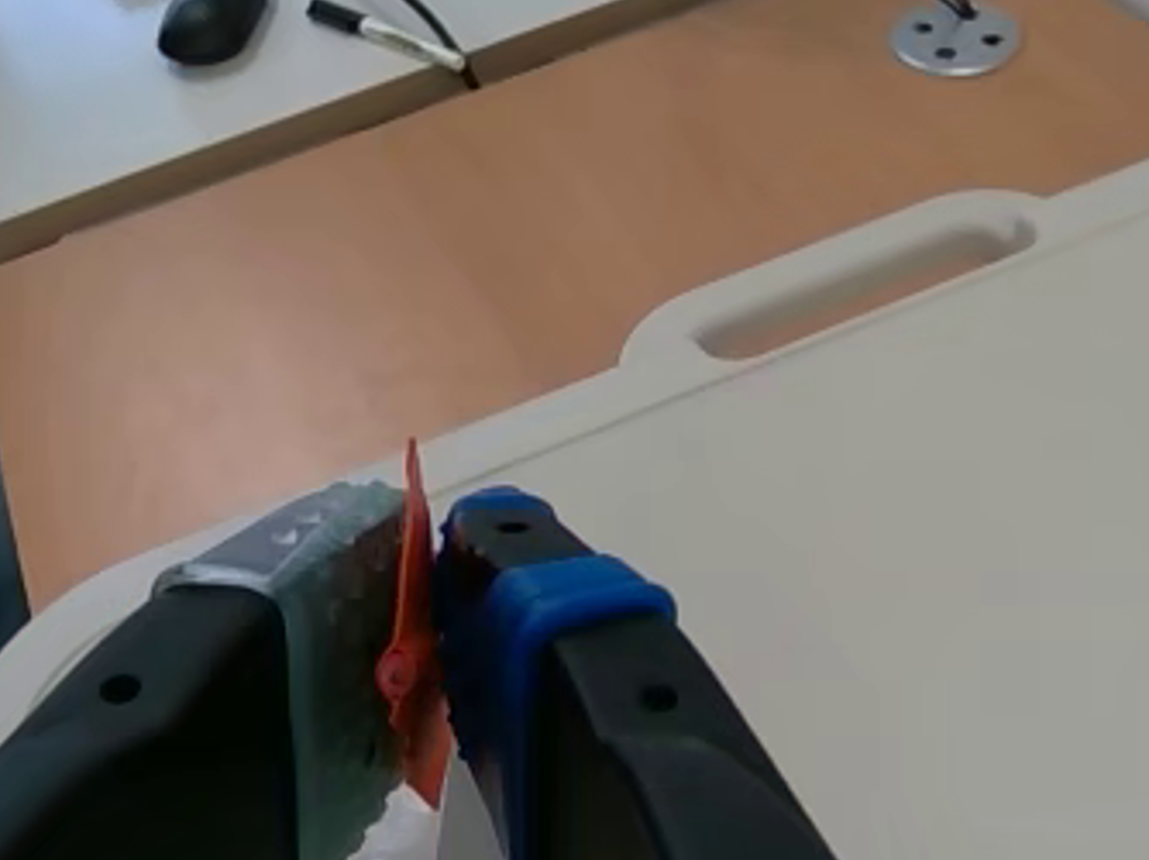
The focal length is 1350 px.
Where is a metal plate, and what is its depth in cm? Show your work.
Location: (940, 43)
Endpoints: (892, 36), (1019, 44)
Span in pixels = √((1019 − 892)² + (44 − 36)²) = 127 px
Real span ≈ 7.3 cm
Distance from the camera = focal length × real span / span in pixels = 1350 × 7.3 / 127 = 77.6 cm
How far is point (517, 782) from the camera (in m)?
0.104
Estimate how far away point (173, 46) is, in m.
0.863
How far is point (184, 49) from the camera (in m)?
0.861
